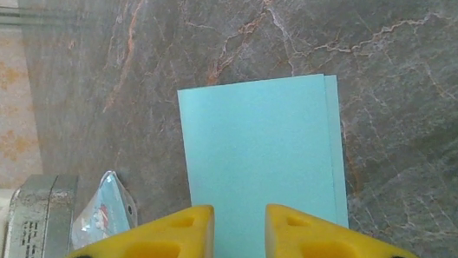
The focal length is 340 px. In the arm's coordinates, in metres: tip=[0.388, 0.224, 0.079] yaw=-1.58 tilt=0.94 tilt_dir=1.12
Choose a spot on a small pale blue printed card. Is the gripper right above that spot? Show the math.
Small pale blue printed card: pixel (102, 208)
Where the gripper would land: (361, 173)
Error right in the image ≈ -0.278 m
Error up in the image ≈ -0.111 m
Image right, in the arm's axes = (cos(yaw), sin(yaw)) = (cos(-1.58), sin(-1.58)) = (-0.009, -1.000)
Image up, in the arm's axes = (-sin(yaw), cos(yaw)) = (1.000, -0.009)
Move = error right · image right + error up · image up = -0.278 · (-0.009, -1.000) + (-0.111) · (1.000, -0.009) = (-0.108, 0.279) m
New position = tip + move = (0.388, 0.224) + (-0.108, 0.279) = (0.280, 0.503) m
Distance to move = √((-0.108)² + 0.279²) = 0.299 m
Lined up (within 0.02 m)? 0.299 ≥ 0.02, so no
